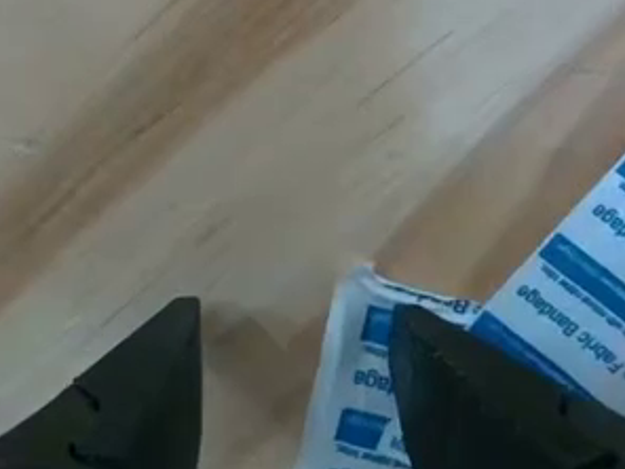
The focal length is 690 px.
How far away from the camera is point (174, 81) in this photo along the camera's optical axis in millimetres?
96

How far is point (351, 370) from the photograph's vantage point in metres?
0.106

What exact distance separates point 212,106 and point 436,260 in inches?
1.54

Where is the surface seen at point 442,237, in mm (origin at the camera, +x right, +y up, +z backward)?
(18, 0, -100)

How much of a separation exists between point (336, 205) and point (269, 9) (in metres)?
0.029

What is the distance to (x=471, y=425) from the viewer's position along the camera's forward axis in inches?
3.18

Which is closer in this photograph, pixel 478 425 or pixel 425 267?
pixel 478 425

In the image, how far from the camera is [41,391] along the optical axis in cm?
11.0

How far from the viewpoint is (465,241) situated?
0.100 m

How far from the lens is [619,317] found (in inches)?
3.96

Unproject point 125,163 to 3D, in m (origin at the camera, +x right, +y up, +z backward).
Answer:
(-0.028, 0.011, -0.099)

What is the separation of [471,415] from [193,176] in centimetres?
5.0

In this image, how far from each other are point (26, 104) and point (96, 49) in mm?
14

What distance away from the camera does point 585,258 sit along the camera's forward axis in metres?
0.100

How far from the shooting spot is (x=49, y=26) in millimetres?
94

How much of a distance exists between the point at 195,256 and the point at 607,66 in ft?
0.205

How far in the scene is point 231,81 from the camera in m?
0.096

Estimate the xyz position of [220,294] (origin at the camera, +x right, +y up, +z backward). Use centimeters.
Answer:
(-1.4, -0.9, -10.4)

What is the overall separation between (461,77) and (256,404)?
0.190 feet

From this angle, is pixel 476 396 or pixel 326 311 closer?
pixel 476 396

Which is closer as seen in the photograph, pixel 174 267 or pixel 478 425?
pixel 478 425
